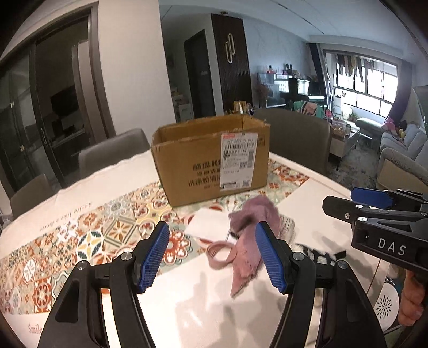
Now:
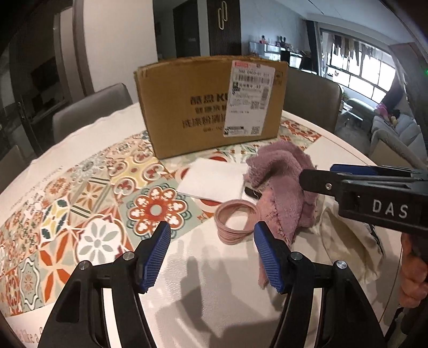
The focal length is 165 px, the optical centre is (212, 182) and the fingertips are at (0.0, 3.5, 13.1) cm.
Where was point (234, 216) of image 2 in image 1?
[220, 251]
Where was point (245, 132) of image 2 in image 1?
[237, 185]
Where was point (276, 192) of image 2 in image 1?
[248, 237]
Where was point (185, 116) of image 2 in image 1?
[189, 178]
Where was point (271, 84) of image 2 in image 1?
[256, 146]
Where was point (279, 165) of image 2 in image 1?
[251, 218]
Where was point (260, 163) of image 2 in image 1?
[237, 217]
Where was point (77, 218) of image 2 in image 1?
[110, 246]
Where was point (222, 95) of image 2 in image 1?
[216, 161]
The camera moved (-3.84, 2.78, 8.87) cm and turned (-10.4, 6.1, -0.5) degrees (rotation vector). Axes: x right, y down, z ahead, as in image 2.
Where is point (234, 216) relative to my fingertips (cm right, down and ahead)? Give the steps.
Match in image 1: (220, 251)
Lens distortion: small
Without the rotation = (220, 251) rotated by (10.4, -6.1, 0.5) degrees = (202, 218)
Disparity in x = 202 - 234 = -32 px
Pixels from centre = 202 - 212 = -10 px
Depth = (focal length · move right - pixels from centre · move ahead) / disparity = (165 · (-3.84) - (-10) · 8.87) / (-32) = (-633.6 - (-88.7)) / (-32) = -544.9 / (-32) = 17.0 cm
Right of the camera ≈ 2.4 cm
Down from the camera ≈ 3.6 cm
Offset = (right, down, depth) - fingertips = (2.4, 3.6, 17.0) - (0.0, 3.5, 13.1) = (2.4, 0.1, 3.9) cm
Between the fingers? no
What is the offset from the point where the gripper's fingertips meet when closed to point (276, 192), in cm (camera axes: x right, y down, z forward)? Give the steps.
Match in image 1: (248, 237)
Lens distortion: small
Without the rotation = (248, 237) rotated by (10.4, -6.1, 0.5) degrees = (228, 205)
Disparity in x = 228 - 276 = -48 px
Pixels from centre = 228 - 212 = 16 px
Depth = (focal length · move right - pixels from centre · move ahead) / disparity = (165 · (-3.84) - 16 · 8.87) / (-48) = (-633.6 - 141.92) / (-48) = -775.52 / (-48) = 16.2 cm
Right of the camera ≈ 6.8 cm
Down from the camera ≈ 1.0 cm
Offset = (right, down, depth) - fingertips = (6.8, 1.0, 16.2) - (0.0, 3.5, 13.1) = (6.8, -2.5, 3.1) cm
Between the fingers? no
